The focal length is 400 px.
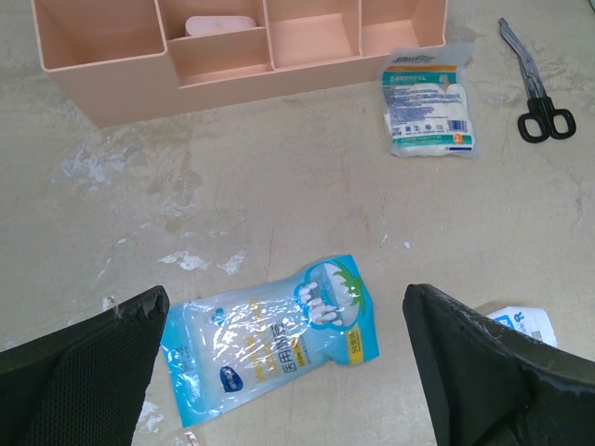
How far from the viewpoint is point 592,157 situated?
39.7 centimetres

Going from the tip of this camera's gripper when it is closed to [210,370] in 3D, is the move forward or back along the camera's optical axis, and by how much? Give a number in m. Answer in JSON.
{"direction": "forward", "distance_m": 0.169}

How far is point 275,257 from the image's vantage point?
35.0 centimetres

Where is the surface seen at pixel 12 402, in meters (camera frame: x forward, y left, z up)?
(0.074, 0.052, -0.033)

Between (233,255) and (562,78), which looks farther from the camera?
(562,78)

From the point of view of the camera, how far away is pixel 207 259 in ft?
1.133

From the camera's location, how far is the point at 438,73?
0.394 m

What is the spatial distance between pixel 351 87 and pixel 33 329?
1.140ft

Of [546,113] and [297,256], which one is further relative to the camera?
[546,113]

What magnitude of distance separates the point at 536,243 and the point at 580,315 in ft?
0.254

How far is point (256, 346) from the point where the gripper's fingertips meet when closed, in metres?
0.188

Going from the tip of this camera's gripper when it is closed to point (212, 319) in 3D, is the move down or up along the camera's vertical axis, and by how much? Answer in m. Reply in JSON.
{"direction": "down", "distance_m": 0.052}

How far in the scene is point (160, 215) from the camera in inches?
13.78

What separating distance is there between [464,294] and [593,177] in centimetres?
19.1

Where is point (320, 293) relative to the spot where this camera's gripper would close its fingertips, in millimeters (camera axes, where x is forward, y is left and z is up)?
(185, -21, -32)

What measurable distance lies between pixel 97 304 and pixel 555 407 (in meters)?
0.338

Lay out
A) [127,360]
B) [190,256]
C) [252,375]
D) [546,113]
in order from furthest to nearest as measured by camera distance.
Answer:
[546,113] → [190,256] → [252,375] → [127,360]

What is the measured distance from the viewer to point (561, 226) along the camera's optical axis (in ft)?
1.243

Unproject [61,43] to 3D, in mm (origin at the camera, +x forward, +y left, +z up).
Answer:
(315, 182, 139)

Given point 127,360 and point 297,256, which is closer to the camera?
point 127,360

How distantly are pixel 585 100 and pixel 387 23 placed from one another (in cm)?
22.7

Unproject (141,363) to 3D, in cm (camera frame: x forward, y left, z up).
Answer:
(12.7, 4.9, -4.4)

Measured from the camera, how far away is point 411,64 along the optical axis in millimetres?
377

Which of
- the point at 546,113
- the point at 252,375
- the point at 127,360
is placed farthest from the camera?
the point at 546,113

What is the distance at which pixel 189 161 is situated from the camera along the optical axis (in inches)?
14.25

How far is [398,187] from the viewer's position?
37.3cm

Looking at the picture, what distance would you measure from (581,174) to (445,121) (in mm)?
156
